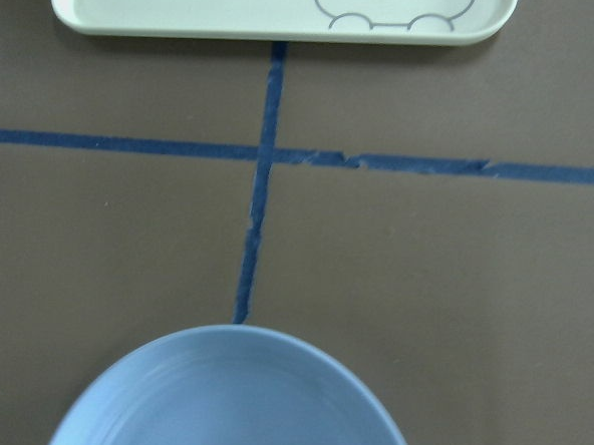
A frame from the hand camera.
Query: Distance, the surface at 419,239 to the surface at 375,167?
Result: The direct distance between the surface at 419,239 and the surface at 375,167 works out to 2.0 inches.
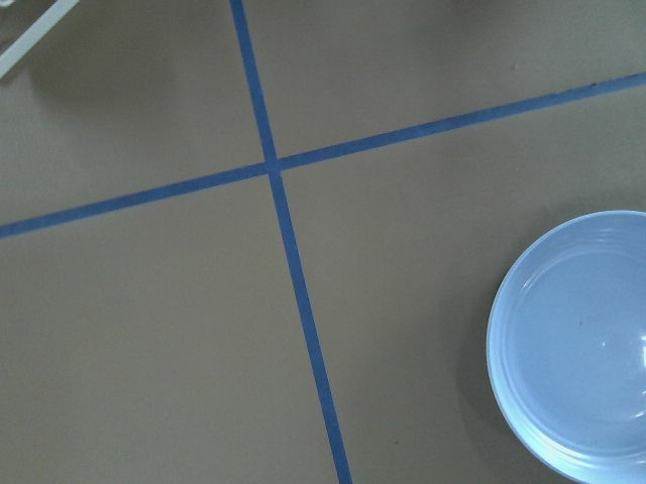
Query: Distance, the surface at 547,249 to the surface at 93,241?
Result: The direct distance between the surface at 547,249 and the surface at 93,241 works out to 13.9 inches.
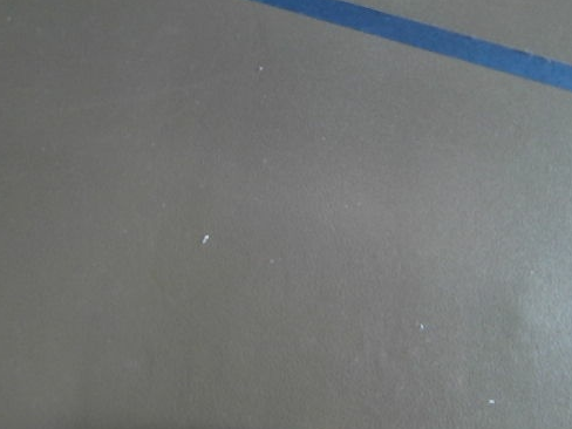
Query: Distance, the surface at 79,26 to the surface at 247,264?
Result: The direct distance between the surface at 79,26 and the surface at 247,264 works out to 4.1 inches.
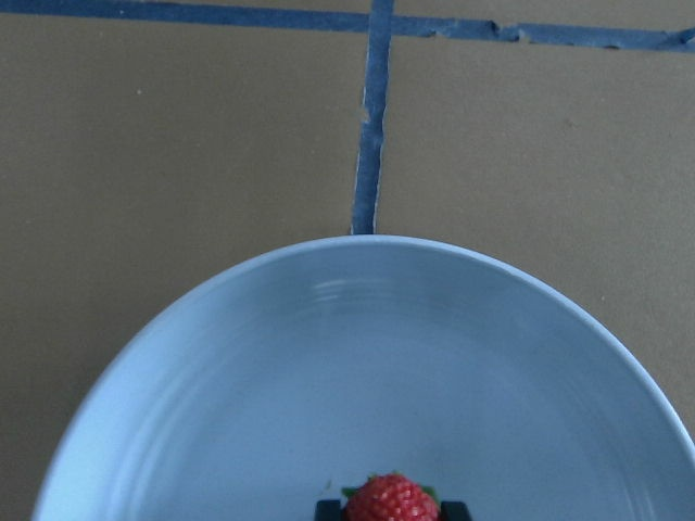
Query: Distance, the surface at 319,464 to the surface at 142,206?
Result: The direct distance between the surface at 319,464 and the surface at 142,206 works out to 4.6 inches.
